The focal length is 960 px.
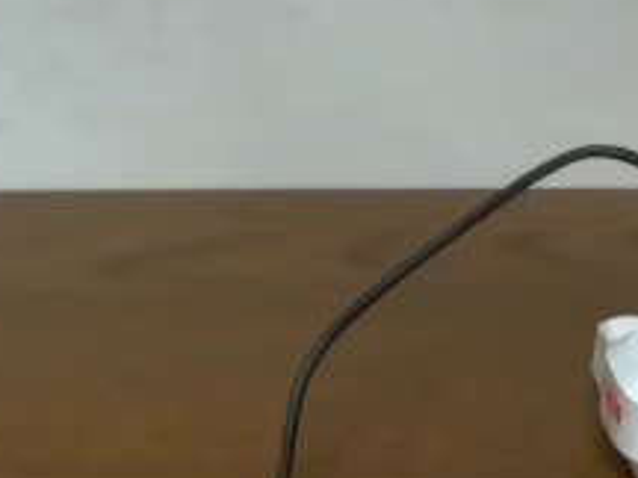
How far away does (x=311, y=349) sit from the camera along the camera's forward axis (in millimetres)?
453

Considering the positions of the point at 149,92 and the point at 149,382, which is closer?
the point at 149,382

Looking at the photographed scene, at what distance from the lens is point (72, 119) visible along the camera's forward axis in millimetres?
612

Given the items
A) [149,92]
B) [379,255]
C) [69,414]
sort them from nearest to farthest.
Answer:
[69,414] < [379,255] < [149,92]

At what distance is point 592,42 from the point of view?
584 mm

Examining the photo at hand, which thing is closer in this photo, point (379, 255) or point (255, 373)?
point (255, 373)

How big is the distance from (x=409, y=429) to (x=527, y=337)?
0.307 ft

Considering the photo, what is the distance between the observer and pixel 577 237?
0.558 meters

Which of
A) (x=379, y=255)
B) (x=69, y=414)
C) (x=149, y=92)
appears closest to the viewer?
(x=69, y=414)

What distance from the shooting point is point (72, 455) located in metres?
0.385

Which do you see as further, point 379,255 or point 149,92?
point 149,92

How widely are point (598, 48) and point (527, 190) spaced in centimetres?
9.7

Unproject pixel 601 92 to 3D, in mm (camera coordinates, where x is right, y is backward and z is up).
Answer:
(175, -597, 90)

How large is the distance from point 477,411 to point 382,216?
0.206 meters

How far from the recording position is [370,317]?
1.578 ft

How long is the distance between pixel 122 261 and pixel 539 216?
24.9cm

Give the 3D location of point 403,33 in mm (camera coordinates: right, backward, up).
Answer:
(51, -585, 121)

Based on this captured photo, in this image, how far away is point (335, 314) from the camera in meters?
0.482

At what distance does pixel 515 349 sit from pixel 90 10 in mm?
322

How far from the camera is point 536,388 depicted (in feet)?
1.377

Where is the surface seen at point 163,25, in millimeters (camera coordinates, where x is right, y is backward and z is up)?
(-90, -586, 125)

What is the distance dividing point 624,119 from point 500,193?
10.2cm

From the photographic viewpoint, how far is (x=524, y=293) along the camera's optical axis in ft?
1.629
